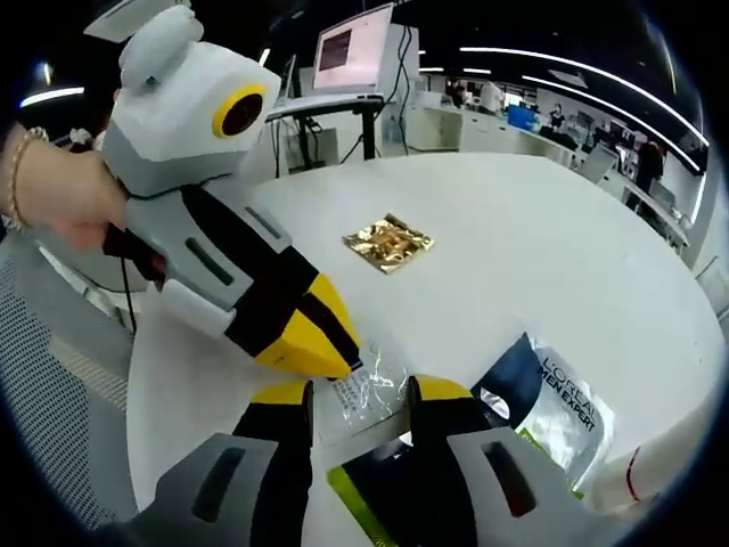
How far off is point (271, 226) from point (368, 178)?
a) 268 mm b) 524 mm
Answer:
a
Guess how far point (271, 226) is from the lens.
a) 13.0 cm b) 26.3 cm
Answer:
a
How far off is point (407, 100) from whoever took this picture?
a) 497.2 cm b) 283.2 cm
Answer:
b
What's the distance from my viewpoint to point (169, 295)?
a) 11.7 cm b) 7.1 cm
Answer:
b
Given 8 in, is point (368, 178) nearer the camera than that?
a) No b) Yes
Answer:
a
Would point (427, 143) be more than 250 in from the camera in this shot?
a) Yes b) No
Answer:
b
